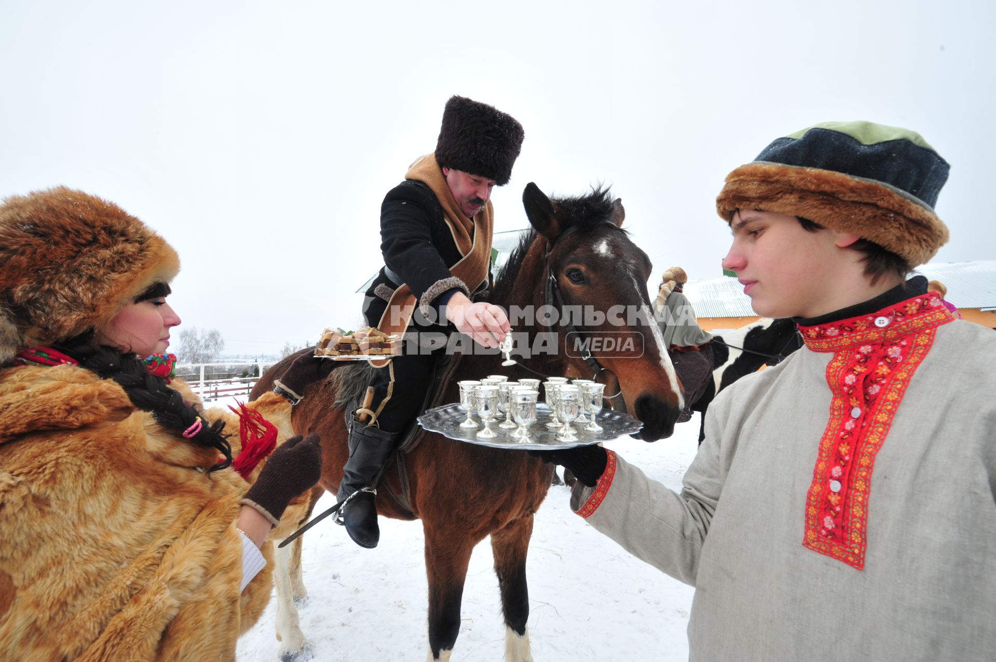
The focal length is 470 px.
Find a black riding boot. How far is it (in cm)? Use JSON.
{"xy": [361, 478], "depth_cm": 131.2}
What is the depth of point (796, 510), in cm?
69.7
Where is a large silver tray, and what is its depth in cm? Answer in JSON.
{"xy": [536, 430], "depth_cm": 101.7}
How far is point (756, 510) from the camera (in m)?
0.727
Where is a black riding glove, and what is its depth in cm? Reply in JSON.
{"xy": [286, 476], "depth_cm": 87.0}
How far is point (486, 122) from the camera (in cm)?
131.9
